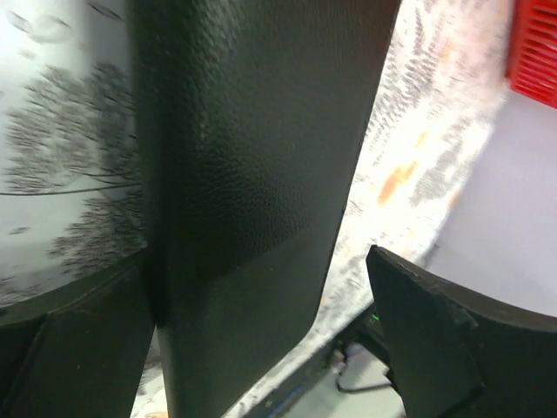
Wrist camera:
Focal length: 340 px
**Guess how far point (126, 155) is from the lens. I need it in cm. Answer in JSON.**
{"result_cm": 11.7}

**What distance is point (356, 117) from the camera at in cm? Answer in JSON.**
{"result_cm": 14.9}

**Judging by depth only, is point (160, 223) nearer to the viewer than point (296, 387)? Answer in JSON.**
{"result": true}

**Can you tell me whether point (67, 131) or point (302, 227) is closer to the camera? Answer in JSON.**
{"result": "point (67, 131)"}

